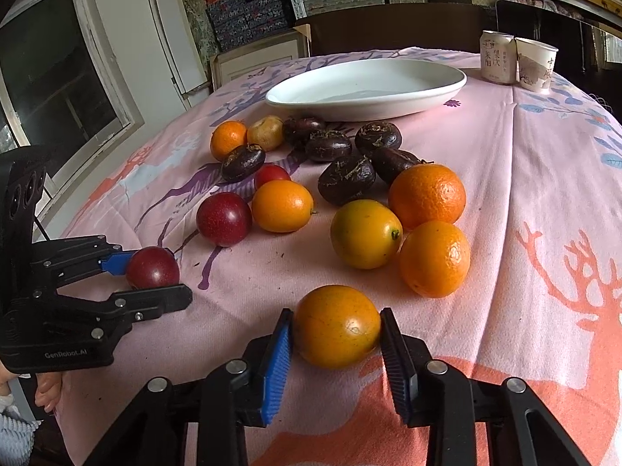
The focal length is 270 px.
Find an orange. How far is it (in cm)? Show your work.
Location: (435, 255)
Edge pixels: (434, 220), (434, 297)
Span in the image = 297 - 220 = 77 px
Physical span: about 3.5 cm
Distance = focal length * physical span / span in the image = 270 * 3.5 / 77 = 12.3 cm
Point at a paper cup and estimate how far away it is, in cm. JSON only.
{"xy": [535, 68], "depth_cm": 25.5}
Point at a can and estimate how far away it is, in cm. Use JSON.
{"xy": [498, 48], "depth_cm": 27.5}
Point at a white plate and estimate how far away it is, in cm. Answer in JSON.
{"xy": [366, 89], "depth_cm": 33.4}
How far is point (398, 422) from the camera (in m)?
0.092
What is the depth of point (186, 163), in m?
0.307
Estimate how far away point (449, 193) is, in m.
0.130
